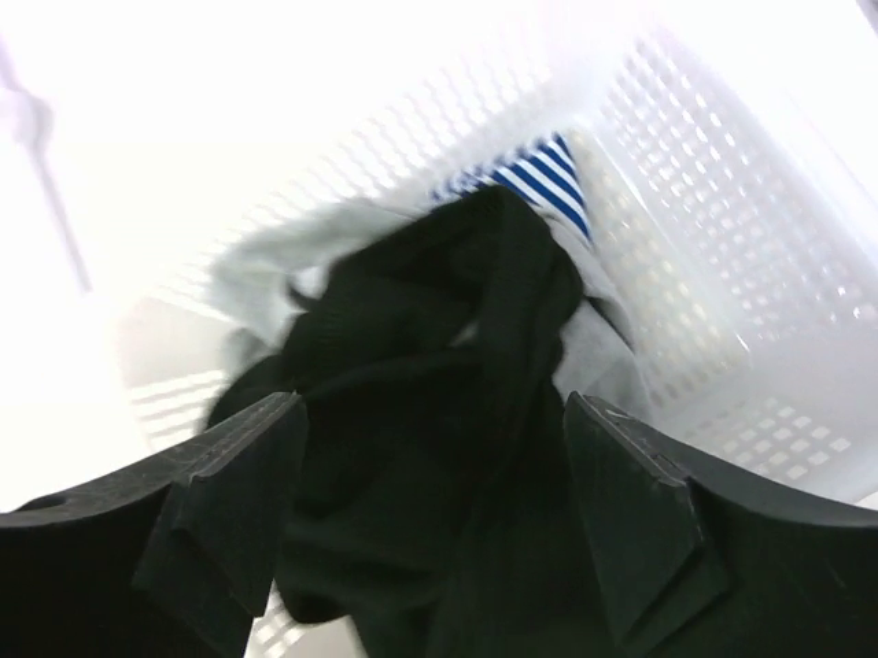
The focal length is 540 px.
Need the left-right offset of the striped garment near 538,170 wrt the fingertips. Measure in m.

The lateral offset of the striped garment near 538,170 from the gripper fingertips is 0.062 m to the right.

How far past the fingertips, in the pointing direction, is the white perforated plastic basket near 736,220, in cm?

The forward distance from the fingertips along the tool axis to the white perforated plastic basket near 736,220 is 13.6 cm.

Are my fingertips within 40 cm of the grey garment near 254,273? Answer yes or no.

yes

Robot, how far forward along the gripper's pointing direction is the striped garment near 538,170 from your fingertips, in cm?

Ignoring sideways offset, the striped garment near 538,170 is ahead of the fingertips along the approach axis by 18.6 cm.

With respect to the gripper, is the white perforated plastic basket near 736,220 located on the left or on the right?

From the hand's current position, the white perforated plastic basket near 736,220 is to the right.

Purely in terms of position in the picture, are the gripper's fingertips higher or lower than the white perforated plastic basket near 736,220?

The gripper's fingertips are lower in the picture.

